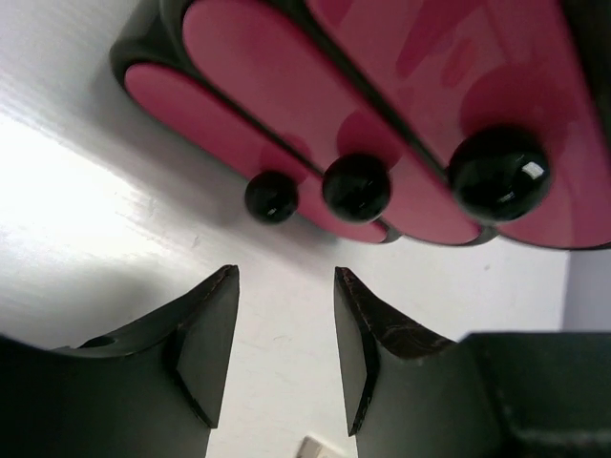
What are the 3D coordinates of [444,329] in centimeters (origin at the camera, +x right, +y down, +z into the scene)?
(16.1, 10.7, 41.1)

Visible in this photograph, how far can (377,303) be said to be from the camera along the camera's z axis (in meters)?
0.101

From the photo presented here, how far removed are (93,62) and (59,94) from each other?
0.023 m

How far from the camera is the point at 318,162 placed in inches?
7.10

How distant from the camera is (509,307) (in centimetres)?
54.2

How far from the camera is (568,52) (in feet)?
0.298

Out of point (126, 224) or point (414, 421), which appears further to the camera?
point (126, 224)

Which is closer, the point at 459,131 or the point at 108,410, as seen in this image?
the point at 108,410

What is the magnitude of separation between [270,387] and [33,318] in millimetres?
147

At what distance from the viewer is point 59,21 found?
0.170 metres

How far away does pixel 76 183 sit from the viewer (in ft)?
0.572

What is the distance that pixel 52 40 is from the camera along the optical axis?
0.168m

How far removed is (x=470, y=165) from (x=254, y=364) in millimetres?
183

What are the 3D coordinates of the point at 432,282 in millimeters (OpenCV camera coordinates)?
(142, 53, 394)

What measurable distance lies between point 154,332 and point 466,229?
0.168 meters

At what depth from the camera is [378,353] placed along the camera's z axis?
7.1 centimetres

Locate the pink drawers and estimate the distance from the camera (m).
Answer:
(277,86), 0.136 m

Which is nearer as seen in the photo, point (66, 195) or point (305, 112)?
point (305, 112)
